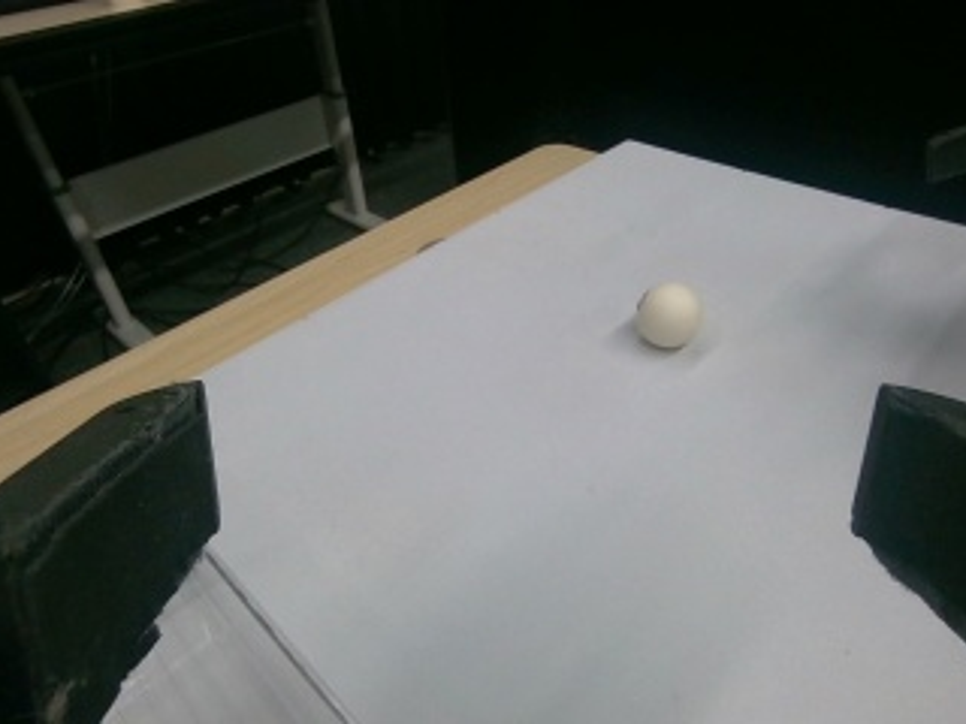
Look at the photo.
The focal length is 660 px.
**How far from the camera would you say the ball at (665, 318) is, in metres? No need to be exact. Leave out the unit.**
0.39

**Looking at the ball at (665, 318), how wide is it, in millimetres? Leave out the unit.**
39

